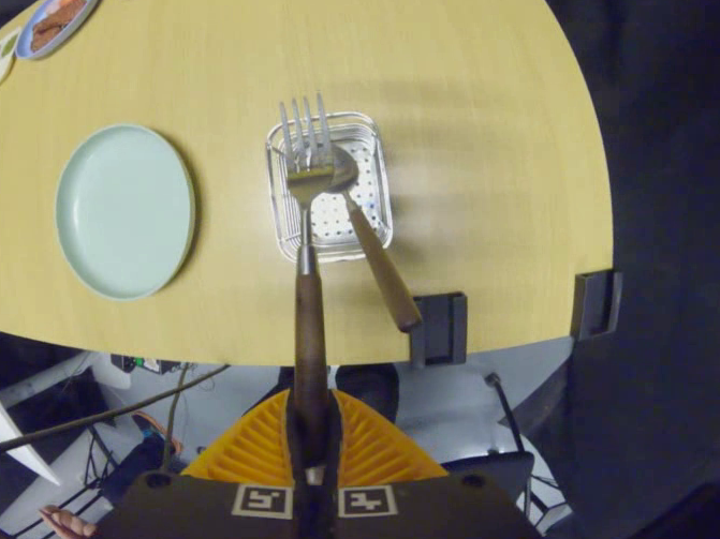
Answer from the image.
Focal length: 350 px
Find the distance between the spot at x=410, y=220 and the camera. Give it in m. 0.303
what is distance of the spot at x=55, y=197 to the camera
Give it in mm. 279
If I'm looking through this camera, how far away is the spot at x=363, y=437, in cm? 10.4
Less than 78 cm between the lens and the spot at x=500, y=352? nope
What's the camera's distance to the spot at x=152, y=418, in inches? 52.6
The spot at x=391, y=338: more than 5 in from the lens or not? yep
